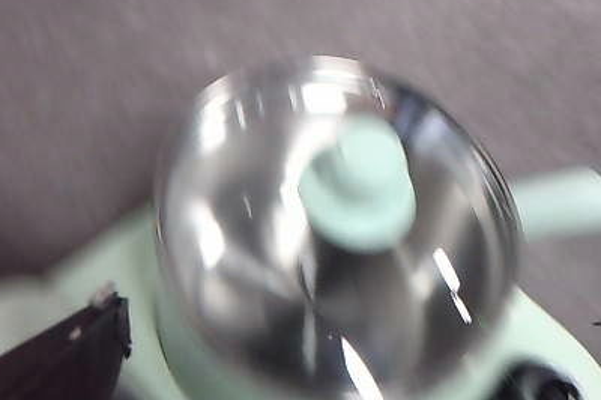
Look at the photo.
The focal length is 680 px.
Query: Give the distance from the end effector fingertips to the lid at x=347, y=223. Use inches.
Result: It measures 5.7 inches.
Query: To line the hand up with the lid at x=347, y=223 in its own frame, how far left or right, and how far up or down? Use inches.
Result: Move 0.4 inches to the left and 2.0 inches down.
